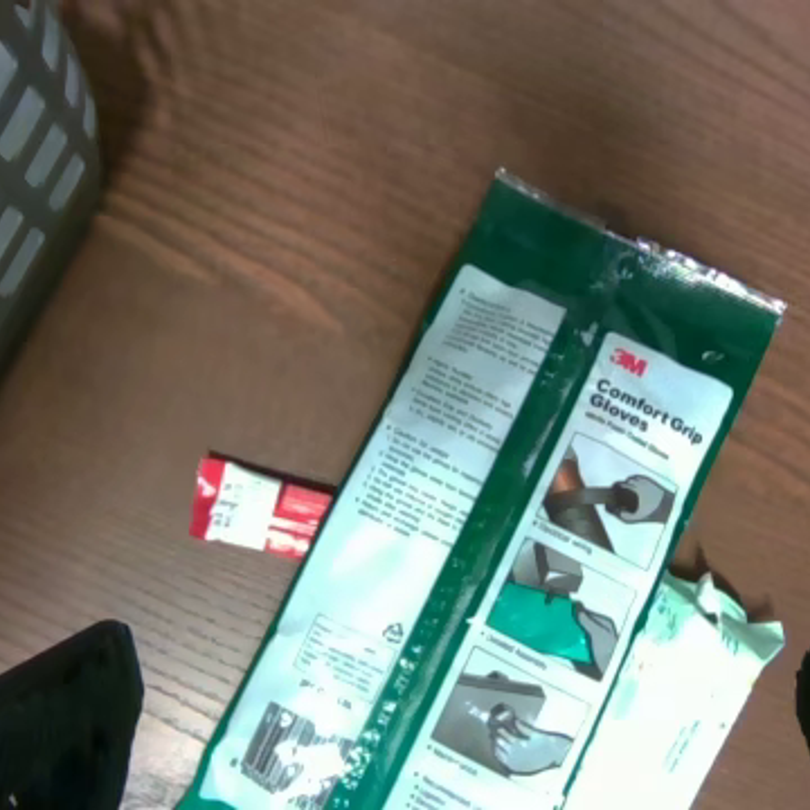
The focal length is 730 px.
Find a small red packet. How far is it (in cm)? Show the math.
Pixel: (262, 509)
Edge pixels: (197, 495), (321, 520)
Size in the image = √((321 − 197)² + (520 − 495)²) = 126 px
Real size ≈ 5.2 cm
Distance = focal length × real size ÷ size in the image = 730 × 5.2 ÷ 126 = 30.1 cm
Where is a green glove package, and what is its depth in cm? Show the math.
Pixel: (426, 698)
Edge pixels: (345, 486), (646, 638)
Size in the image = √((646 − 345)² + (638 − 486)²) = 337 px
Real size ≈ 13.6 cm
Distance = focal length × real size ÷ size in the image = 730 × 13.6 ÷ 337 = 29.5 cm
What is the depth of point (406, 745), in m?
0.28
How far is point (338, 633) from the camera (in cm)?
28.8
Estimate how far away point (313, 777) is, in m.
0.28
